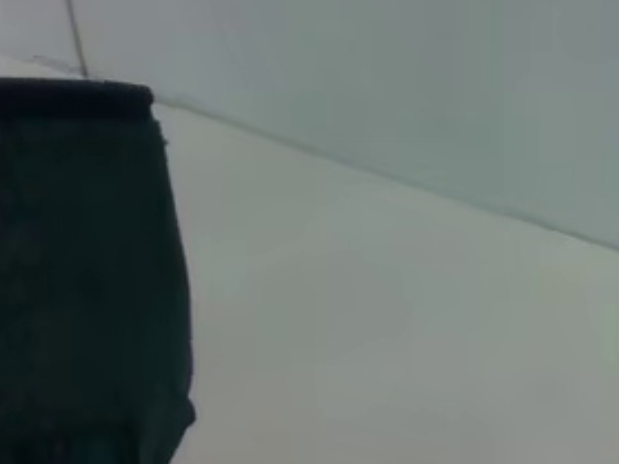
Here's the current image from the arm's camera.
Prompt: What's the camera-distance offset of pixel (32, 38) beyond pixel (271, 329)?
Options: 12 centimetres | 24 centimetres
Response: 24 centimetres

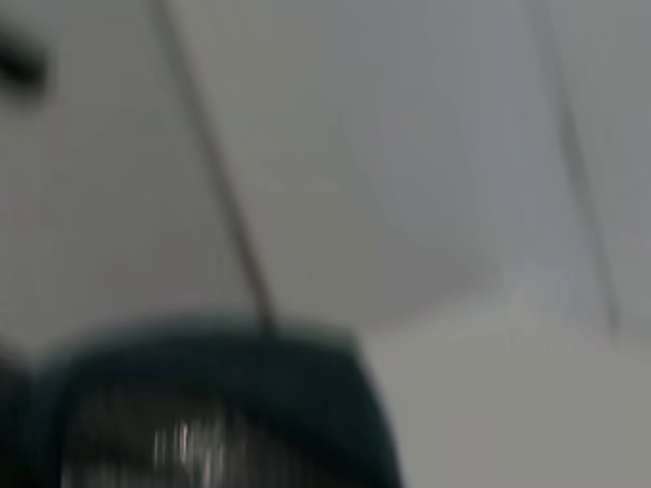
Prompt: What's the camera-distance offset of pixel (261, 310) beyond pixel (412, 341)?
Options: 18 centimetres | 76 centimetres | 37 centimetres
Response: 76 centimetres

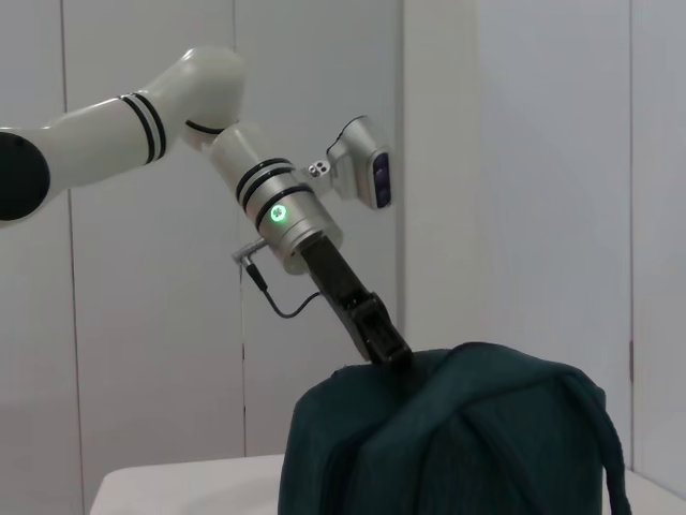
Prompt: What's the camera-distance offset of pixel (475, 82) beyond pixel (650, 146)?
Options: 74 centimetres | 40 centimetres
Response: 40 centimetres

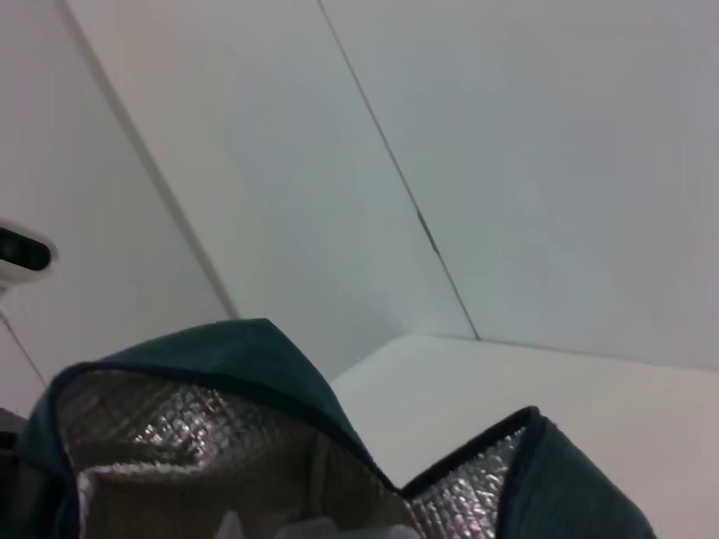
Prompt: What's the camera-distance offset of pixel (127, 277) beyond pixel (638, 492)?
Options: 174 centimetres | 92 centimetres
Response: 92 centimetres

